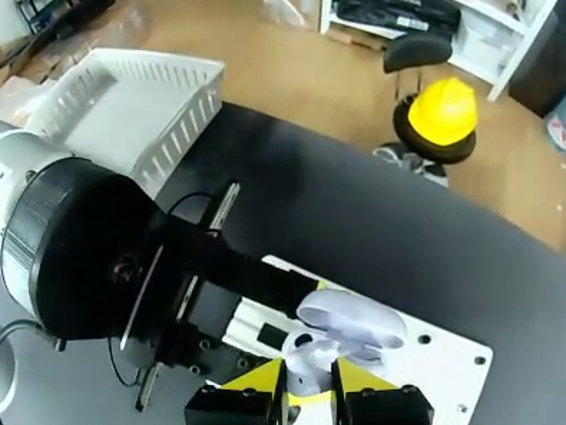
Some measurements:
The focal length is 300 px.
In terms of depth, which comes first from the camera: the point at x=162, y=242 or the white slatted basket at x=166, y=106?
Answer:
The point at x=162, y=242 is closest.
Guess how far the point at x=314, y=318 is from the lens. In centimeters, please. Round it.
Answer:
It's roughly 12 cm from the lens.
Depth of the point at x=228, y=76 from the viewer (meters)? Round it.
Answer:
Close to 1.57 m.
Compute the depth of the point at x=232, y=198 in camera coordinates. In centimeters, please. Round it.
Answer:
Estimated at 16 cm.
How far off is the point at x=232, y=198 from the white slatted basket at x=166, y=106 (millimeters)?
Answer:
Estimated: 376 mm.
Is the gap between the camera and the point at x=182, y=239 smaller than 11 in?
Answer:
yes
